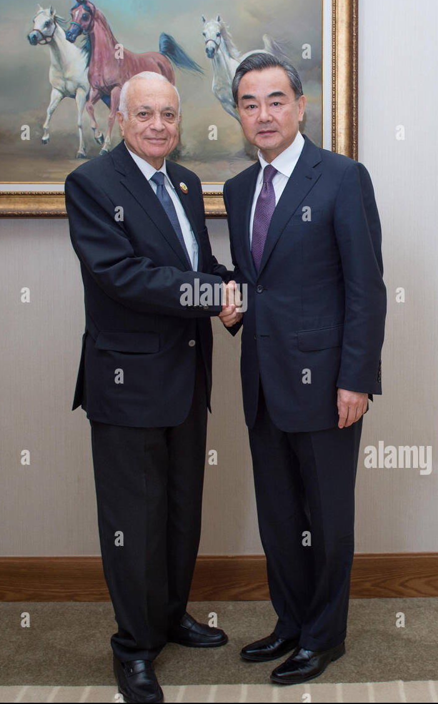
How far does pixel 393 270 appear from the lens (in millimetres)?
2380

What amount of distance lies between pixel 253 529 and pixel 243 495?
12cm

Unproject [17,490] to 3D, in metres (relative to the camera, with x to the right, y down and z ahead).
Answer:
(-0.70, 0.48, 2.46)

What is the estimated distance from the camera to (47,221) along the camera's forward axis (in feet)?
7.76

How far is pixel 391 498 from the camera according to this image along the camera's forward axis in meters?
2.46

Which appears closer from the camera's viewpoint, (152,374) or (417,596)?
(152,374)

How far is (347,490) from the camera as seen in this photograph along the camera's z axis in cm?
191

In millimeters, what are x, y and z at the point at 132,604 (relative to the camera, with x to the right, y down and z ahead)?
(-227, 665, 1882)

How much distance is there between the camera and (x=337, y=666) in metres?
1.99

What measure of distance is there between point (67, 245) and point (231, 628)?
135cm

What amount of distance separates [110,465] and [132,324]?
377 millimetres

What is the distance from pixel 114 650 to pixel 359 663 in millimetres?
683

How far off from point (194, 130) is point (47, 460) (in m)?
1.23

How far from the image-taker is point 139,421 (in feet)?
5.98

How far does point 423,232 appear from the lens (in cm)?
237

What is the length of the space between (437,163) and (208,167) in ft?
2.51

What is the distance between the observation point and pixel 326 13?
2.26 m

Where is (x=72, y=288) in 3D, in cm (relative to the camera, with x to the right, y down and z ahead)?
(-50, -22, 239)

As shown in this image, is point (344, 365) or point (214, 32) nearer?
point (344, 365)

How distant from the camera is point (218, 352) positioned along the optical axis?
7.91 feet
